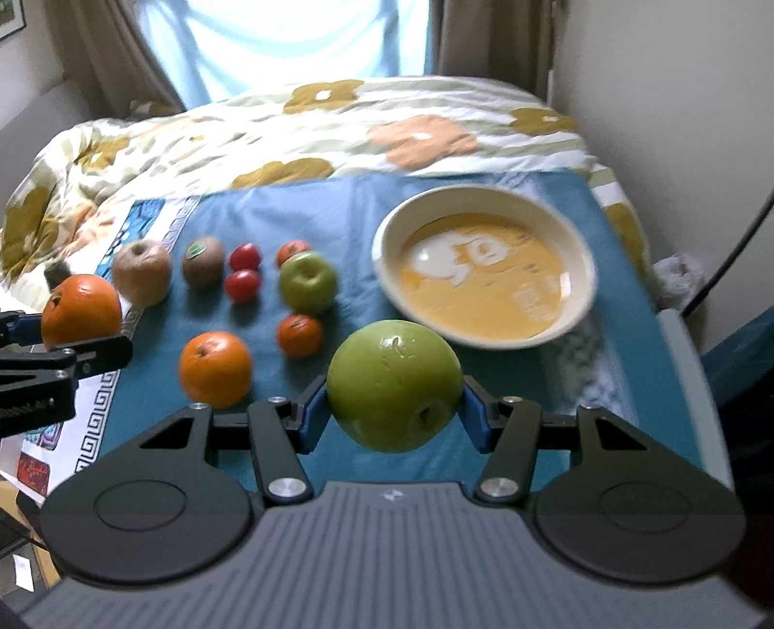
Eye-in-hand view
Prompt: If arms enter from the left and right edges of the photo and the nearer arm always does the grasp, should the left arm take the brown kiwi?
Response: Yes

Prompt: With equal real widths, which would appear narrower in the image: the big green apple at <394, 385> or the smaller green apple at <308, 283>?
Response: The smaller green apple

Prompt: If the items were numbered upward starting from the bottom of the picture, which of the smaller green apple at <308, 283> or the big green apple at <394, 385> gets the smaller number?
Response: The big green apple

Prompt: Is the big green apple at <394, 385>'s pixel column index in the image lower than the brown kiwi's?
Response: No

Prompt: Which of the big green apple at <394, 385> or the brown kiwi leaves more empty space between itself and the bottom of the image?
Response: The brown kiwi

